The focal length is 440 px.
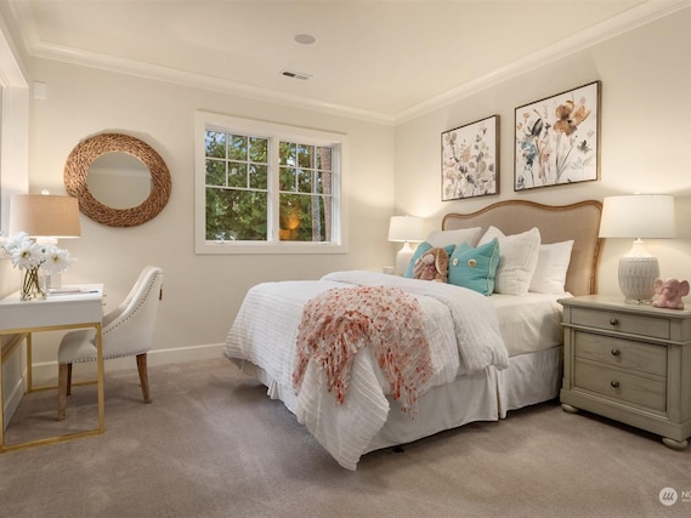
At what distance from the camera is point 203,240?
4099mm

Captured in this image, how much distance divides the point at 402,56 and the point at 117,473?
3.39 meters

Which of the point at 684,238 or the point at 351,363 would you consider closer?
the point at 351,363

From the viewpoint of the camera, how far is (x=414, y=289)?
8.52 ft

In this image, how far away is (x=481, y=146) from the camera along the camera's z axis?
402cm

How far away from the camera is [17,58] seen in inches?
115

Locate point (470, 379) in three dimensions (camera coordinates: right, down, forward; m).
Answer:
(0.71, 0.68, 2.46)

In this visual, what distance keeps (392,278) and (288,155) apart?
227cm

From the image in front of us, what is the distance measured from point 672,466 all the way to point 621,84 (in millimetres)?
2394

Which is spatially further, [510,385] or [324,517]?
[510,385]

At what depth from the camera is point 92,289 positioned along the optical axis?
2973 mm

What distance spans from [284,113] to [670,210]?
3451 millimetres

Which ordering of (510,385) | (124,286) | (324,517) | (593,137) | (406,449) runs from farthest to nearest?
(124,286) → (593,137) → (510,385) → (406,449) → (324,517)

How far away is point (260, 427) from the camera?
2524mm

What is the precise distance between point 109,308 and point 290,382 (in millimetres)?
2229

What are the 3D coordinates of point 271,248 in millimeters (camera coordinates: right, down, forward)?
(-744, -111, 4474)

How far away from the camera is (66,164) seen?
11.7 ft

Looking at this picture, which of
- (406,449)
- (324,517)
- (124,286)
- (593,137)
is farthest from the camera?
(124,286)

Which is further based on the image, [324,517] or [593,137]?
[593,137]

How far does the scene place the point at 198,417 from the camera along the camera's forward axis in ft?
8.80

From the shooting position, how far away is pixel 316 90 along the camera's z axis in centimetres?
433

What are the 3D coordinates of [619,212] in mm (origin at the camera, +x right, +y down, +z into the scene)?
(1630, -274, 2555)

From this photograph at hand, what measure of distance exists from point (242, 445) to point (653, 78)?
333 centimetres
